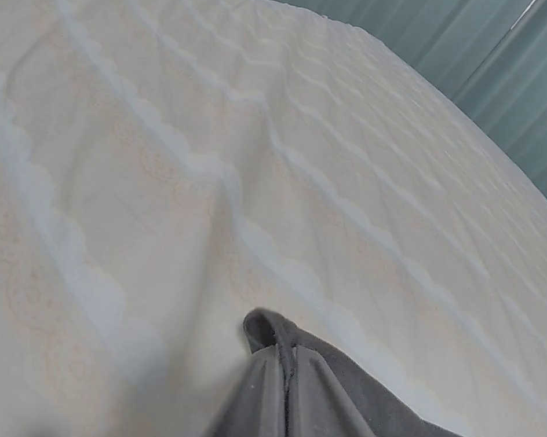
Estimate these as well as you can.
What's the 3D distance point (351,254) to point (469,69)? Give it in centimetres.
About 133.7 cm, straight-line.

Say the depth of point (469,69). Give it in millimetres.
About 1032 mm from the camera.

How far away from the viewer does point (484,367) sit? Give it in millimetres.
Point (484,367) sits about 155 mm away.

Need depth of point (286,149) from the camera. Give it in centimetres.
That's 20.1 cm.

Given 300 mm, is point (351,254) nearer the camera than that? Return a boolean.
True

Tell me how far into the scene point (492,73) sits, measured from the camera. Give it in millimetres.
Depth: 982 mm.

